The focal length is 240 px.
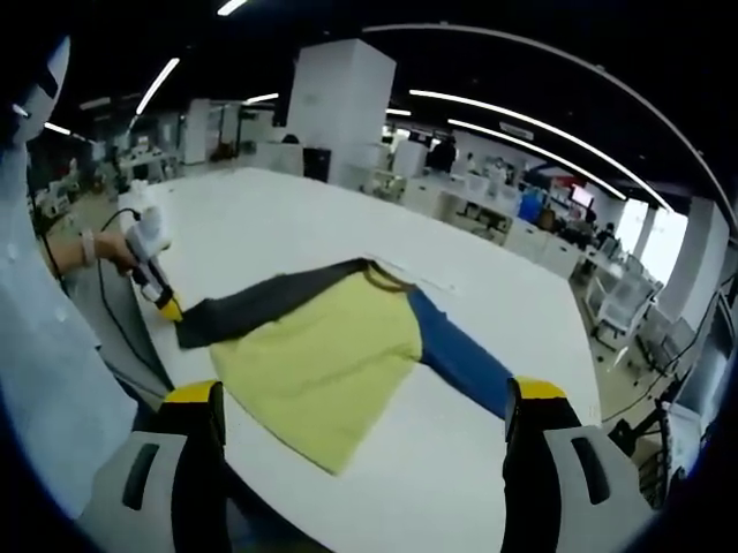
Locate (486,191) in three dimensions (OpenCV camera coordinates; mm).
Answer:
(1216, -855, 2111)

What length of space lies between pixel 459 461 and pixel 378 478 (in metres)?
0.111

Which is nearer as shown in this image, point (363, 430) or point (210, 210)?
point (363, 430)

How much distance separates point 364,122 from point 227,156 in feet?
16.804

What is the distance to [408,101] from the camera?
537.8 cm

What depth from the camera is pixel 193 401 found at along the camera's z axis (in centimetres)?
7.6

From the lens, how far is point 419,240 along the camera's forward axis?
2.825 feet

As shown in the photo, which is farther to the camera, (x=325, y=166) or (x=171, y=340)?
(x=325, y=166)

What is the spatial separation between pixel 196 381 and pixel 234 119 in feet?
25.262

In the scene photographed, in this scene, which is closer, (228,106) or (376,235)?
(376,235)

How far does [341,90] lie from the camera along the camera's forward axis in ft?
7.775

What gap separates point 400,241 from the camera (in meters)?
0.822

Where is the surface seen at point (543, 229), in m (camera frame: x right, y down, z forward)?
(1.734, -0.461, 1.860)

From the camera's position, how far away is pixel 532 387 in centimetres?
8.4

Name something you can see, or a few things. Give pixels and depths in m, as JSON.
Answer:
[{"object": "garment", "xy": [317, 357], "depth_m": 0.359}]

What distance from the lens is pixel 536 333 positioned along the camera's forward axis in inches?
19.50

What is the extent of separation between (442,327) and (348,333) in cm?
19.0

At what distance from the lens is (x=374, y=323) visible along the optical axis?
44.9cm
